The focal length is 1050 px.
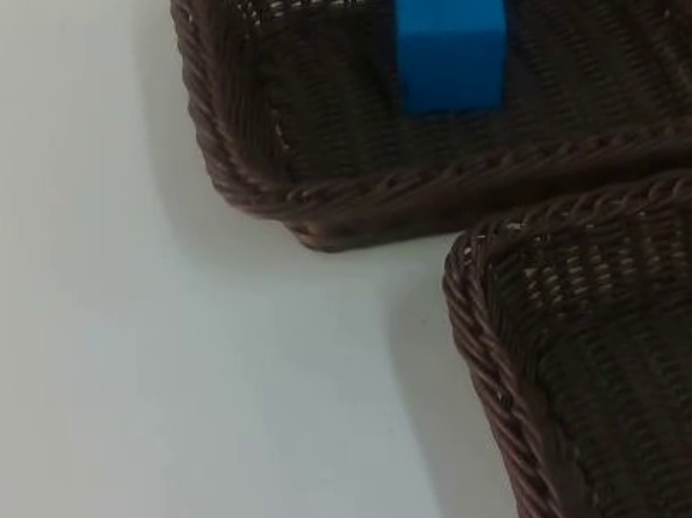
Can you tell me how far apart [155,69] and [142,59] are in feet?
0.036

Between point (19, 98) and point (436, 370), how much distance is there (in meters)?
0.264

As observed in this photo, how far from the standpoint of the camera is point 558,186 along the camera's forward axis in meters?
0.453

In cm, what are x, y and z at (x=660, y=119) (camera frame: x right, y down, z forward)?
(15.5, -6.9, 52.0)

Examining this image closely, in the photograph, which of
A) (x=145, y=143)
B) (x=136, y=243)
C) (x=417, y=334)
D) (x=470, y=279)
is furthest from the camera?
(x=145, y=143)

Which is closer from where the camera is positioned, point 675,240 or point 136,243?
point 675,240

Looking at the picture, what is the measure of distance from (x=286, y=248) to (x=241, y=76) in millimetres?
86

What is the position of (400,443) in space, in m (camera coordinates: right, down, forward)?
(0.023, 0.078, 0.441)

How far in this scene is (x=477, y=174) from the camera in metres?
0.435

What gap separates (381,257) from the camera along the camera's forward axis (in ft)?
1.629

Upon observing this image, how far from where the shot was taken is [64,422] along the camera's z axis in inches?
17.81

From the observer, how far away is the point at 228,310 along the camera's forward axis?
1.582 ft

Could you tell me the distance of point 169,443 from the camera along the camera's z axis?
0.445m

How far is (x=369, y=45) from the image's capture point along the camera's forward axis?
553 mm

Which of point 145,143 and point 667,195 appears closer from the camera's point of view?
point 667,195

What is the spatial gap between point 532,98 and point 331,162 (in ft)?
0.354

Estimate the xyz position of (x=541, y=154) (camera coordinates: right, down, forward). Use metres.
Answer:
(0.082, -0.044, 0.440)

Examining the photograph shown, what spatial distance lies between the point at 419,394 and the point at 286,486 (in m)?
0.069

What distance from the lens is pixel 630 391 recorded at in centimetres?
43.7

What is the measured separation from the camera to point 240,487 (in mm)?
432

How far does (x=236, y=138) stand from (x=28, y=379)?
0.454ft

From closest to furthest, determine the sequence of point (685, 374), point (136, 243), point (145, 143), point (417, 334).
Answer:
point (685, 374)
point (417, 334)
point (136, 243)
point (145, 143)

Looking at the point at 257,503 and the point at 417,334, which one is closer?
the point at 257,503
